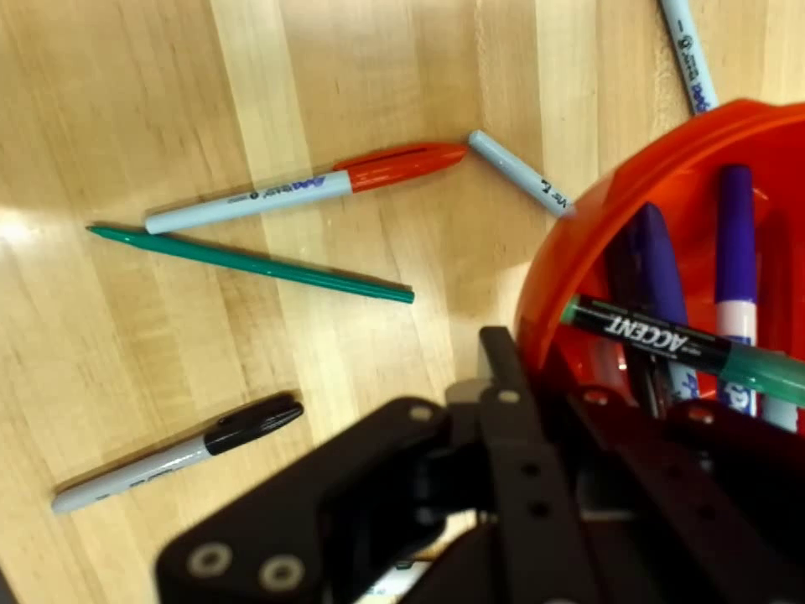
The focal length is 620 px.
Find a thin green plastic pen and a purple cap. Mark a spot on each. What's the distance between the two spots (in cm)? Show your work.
Thin green plastic pen: pixel (251, 263), depth ≈ 28.1 cm
Purple cap: pixel (736, 244), depth ≈ 17.8 cm
Offset across the image ≈ 16.6 cm
Depth offset = 28.1 − 17.8 = 10.3 cm
Total distance = √(offset across the image² + depth offset²) = √(16.6² + 10.3²) = 19.5 cm
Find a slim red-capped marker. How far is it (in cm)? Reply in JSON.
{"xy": [307, 192], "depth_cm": 26.8}
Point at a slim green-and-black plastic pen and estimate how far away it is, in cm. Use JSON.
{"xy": [768, 374], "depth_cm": 15.8}
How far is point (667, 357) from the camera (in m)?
0.17
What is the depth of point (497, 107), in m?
0.28
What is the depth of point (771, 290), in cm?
20.2
